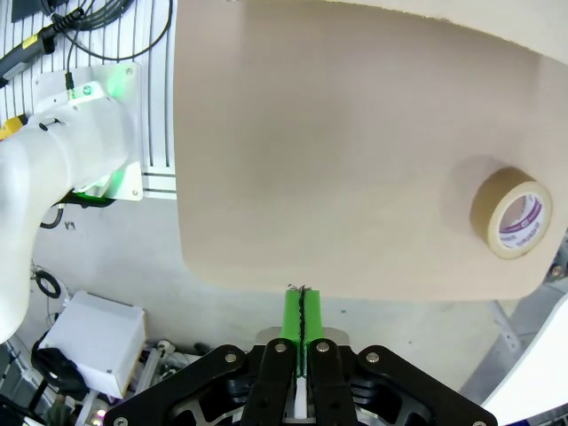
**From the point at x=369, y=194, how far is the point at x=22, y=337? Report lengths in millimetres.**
My estimate is 3164 mm.

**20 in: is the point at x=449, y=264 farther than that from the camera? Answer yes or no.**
no

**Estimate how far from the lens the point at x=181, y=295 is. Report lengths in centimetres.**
I'd say 161 cm.

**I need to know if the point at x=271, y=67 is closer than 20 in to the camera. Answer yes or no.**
yes

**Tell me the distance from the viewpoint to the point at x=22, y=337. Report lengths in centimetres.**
Estimated at 205 cm.

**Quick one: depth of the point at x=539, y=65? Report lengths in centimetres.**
28 cm.

